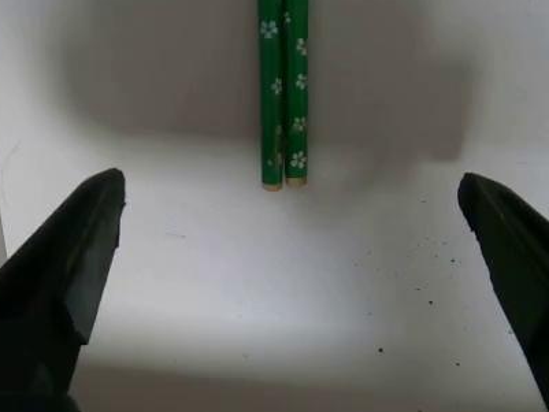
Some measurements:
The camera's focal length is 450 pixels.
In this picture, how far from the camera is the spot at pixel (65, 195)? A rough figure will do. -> 6 in.
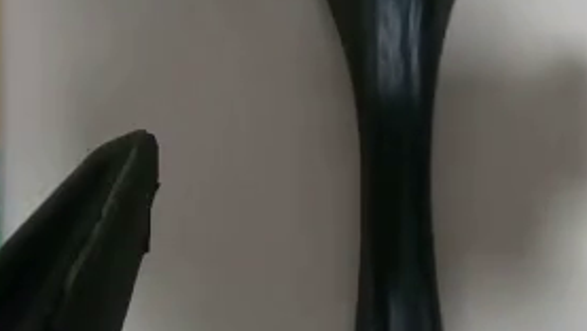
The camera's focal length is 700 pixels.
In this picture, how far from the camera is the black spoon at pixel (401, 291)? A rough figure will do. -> 6 in.
